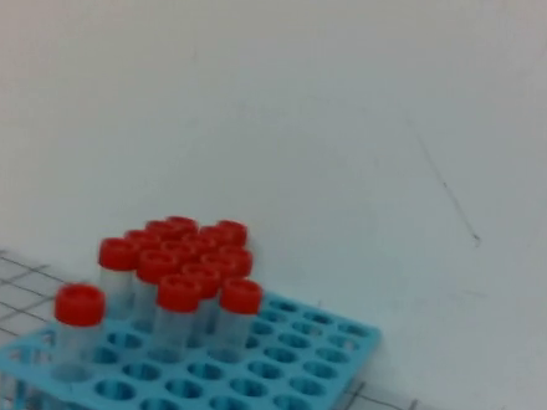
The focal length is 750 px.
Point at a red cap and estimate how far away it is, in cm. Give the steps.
Pixel: (78, 306)
Edge pixels: (55, 305), (105, 305)
Size in pixels = 105 - 55 = 50 px
True size ≈ 2.9 cm
Depth = focal length × true size / size in pixels = 750 × 2.9 / 50 = 43.5 cm
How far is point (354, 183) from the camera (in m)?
0.641
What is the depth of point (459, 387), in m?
0.658
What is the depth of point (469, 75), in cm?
58.3
